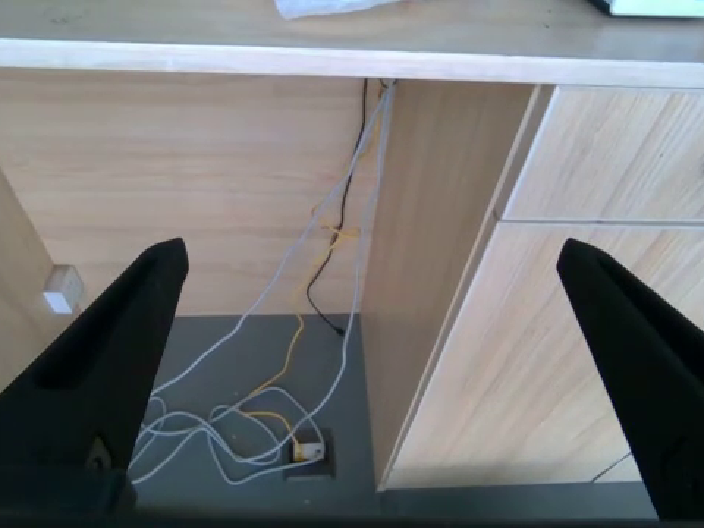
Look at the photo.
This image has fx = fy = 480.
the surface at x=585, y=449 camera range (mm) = 872
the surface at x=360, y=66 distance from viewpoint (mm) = 314
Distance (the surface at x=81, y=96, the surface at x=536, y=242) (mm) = 831
